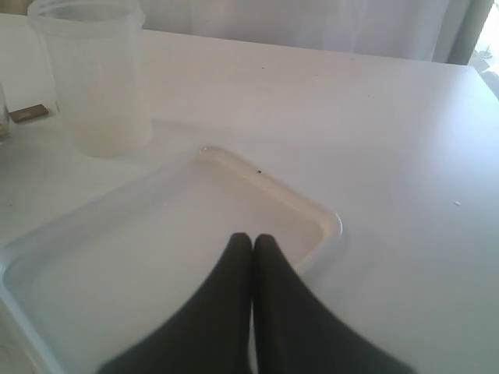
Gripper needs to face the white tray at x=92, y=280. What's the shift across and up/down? left: 0.107 meters / down: 0.090 meters
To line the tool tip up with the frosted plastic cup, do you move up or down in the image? up
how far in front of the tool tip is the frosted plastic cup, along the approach around 0.218 meters
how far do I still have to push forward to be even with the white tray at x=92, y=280 around 0.123 meters
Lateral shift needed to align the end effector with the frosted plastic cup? left: 0.121 meters
